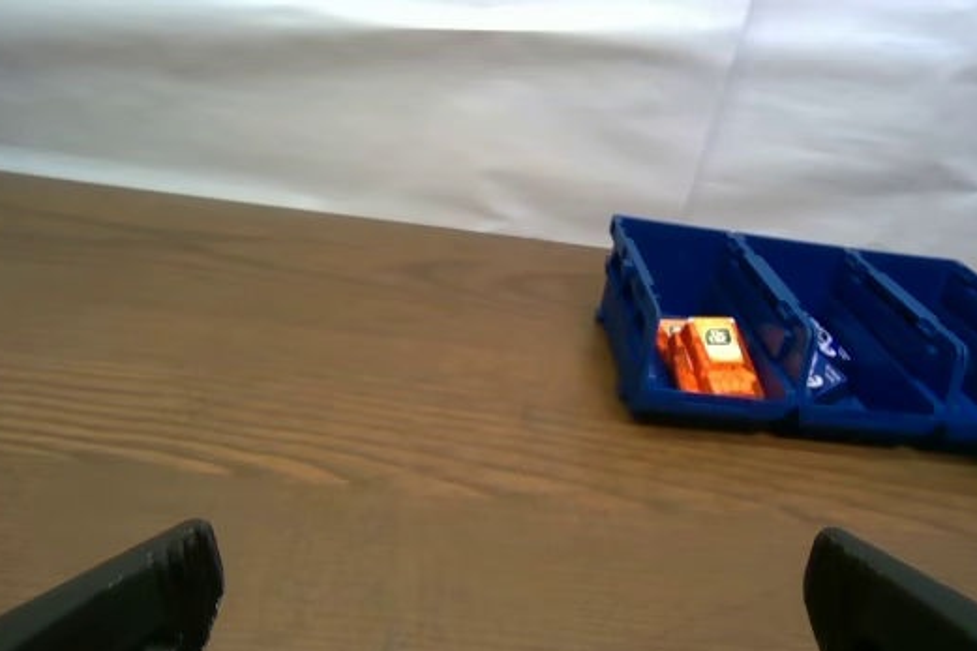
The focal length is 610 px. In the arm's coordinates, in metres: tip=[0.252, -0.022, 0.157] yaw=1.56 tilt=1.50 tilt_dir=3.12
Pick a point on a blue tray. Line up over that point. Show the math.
Blue tray: pixel (940, 336)
Going straight down, the gripper lands: below the image
Gap right in the image ≈ 0.275 m
Gap up in the image ≈ 0.280 m
Image right, in the arm's axes = (cos(yaw), sin(yaw)) = (cos(1.56), sin(1.56)) = (0.011, 1.000)
Image up, in the arm's axes = (-sin(yaw), cos(yaw)) = (-1.000, 0.011)
Move = gap right * image right + gap up * image up = 0.275 * (0.011, 1.000) + 0.280 * (-1.000, 0.011) = (-0.277, 0.278) m
New position = tip + move = (0.252, -0.022) + (-0.277, 0.278) = (-0.025, 0.256) m
Distance to move = sqrt((-0.277)^2 + 0.278^2) = 0.392 m
Lined up before the move (within 0.02 m)? 0.392 >= 0.02, so no
